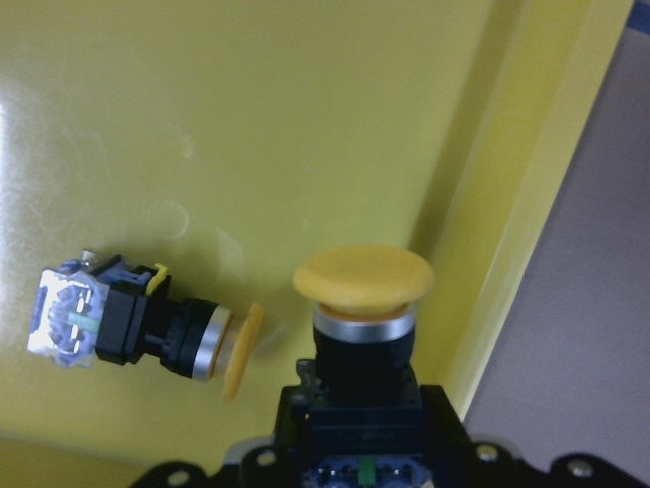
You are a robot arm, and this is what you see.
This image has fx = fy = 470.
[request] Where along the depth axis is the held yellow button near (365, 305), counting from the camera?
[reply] 13.4 cm
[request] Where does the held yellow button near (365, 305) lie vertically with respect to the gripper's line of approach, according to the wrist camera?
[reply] up 4.3 cm
